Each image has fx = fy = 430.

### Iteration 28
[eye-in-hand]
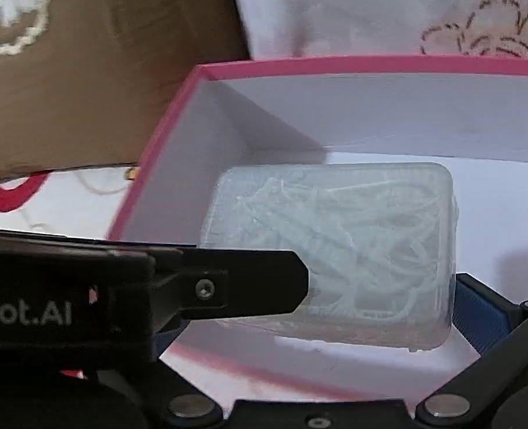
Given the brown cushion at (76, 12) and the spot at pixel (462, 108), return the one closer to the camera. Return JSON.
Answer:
{"value": "spot at pixel (462, 108)"}
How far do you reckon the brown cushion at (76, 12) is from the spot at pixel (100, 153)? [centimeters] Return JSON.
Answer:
{"value_cm": 16.8}
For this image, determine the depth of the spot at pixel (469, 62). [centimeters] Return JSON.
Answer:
{"value_cm": 23.1}
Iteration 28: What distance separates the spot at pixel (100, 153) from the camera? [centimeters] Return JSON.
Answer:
{"value_cm": 44.4}
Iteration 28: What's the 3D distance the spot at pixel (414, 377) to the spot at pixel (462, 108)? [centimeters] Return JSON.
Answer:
{"value_cm": 18.4}

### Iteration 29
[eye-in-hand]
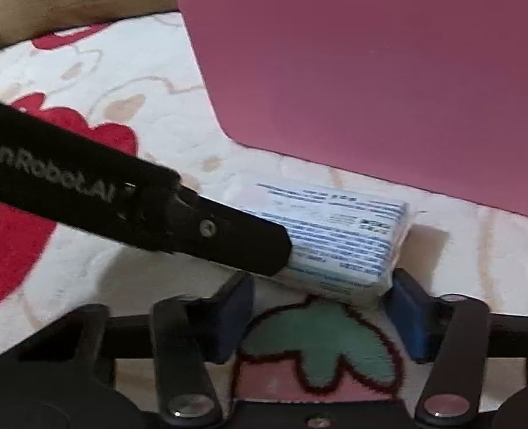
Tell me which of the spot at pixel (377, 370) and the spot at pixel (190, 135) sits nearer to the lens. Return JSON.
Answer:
{"value": "spot at pixel (377, 370)"}
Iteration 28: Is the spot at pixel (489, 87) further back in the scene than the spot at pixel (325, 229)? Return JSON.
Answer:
{"value": true}
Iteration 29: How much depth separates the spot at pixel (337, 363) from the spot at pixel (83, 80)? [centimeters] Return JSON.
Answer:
{"value_cm": 22.6}
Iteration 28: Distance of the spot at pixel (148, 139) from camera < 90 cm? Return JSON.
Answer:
{"value": true}
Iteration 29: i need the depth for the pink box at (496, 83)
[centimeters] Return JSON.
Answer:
{"value_cm": 12.5}
